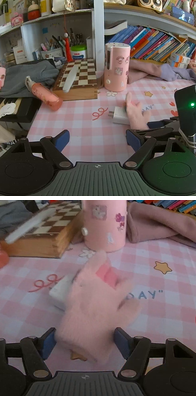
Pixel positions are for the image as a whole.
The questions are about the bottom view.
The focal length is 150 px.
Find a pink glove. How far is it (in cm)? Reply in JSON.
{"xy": [95, 301], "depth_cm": 16.5}
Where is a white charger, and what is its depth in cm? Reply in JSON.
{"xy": [60, 289], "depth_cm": 18.5}
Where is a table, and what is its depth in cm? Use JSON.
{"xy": [169, 285], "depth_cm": 20.9}
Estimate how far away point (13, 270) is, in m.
0.27
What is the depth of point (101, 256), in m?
0.19
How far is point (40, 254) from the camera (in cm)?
27.6
